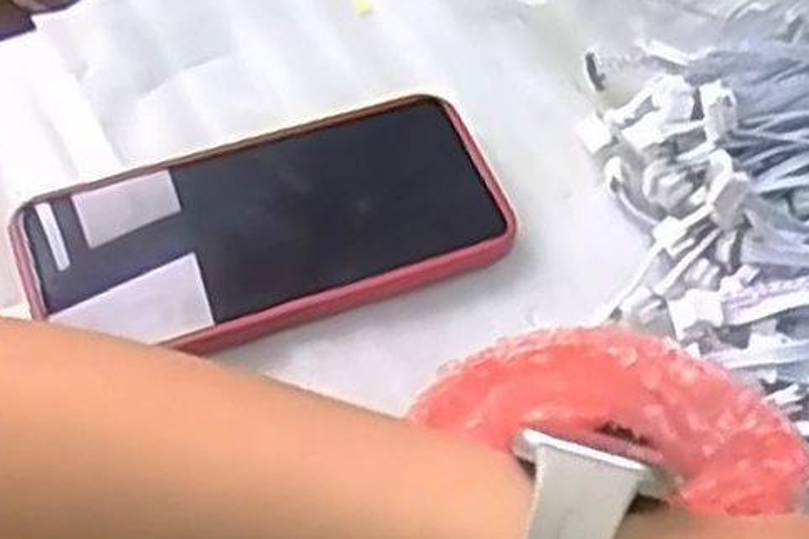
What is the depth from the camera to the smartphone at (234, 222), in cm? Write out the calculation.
Edge pixels: (26, 299), (492, 174)
Actual size across the line of sight: about 17.1 cm
Size in pixels = sqrt((492 - 26)^2 + (299 - 174)^2) = 482 px
Focal length: about 1200 px
Depth = focal length * actual size / size in pixels = 1200 * 17.1 / 482 = 42.6 cm
